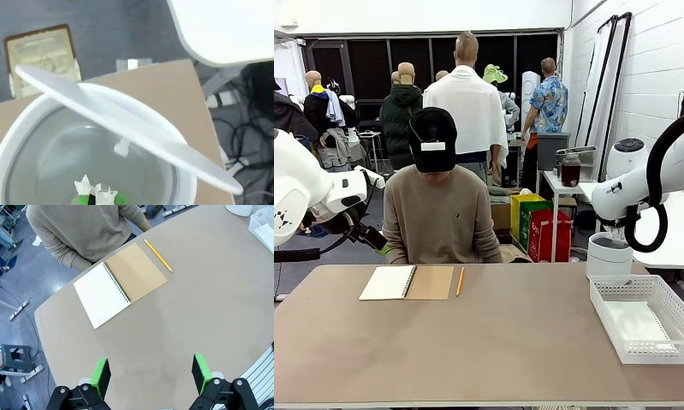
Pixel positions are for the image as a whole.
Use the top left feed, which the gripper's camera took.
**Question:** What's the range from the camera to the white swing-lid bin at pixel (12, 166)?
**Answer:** 19.6 cm.

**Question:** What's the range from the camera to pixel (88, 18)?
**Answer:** 131.6 cm.

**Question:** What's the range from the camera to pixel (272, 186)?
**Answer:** 121.6 cm.

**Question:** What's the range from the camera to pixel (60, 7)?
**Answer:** 130.9 cm.

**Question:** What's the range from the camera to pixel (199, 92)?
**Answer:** 35.6 cm.

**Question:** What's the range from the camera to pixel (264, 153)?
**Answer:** 124.4 cm.

